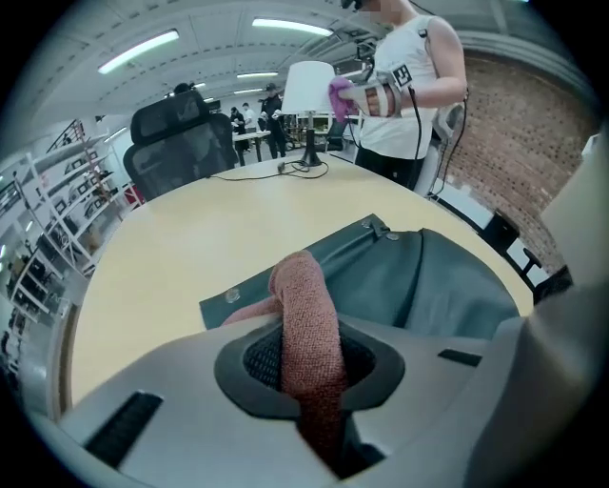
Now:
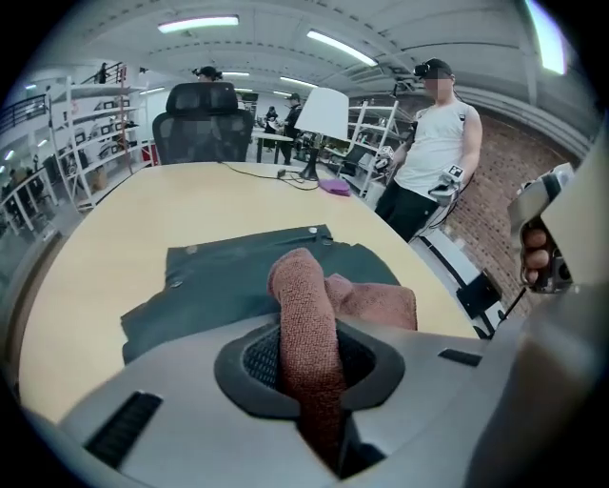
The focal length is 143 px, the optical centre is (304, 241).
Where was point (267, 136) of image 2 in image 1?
[242, 137]
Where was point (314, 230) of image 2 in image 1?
[367, 223]
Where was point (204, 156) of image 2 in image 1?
[189, 177]
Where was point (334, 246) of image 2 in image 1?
[403, 238]
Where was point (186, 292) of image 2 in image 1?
hidden
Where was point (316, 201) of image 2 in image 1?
[335, 187]
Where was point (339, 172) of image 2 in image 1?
[326, 150]
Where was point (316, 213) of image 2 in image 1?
[347, 201]
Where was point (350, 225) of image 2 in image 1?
[386, 203]
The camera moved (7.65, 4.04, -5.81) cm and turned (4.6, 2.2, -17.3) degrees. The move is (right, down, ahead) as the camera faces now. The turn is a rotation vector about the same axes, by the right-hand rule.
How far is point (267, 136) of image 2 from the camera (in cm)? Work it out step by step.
Same point in image 1: (242, 137)
Lens distortion: too large to triangulate
Depth ~ 212.3 cm
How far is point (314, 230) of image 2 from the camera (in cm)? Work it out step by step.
Same point in image 1: (367, 223)
Lens distortion: small
Without the rotation = (367, 223) rotated by (-4.6, -2.2, 17.3) degrees = (361, 253)
Shift in x = 361 - 314 = 47 px
Pixels from centre = 361 - 304 = 57 px
Depth = (focal length * move right - pixels from centre * move ahead) / shift = (143 * 7.65 - 57 * (-5.81)) / 47 = (1093.95 - (-331.17)) / 47 = 1425.12 / 47 = 30.3 cm
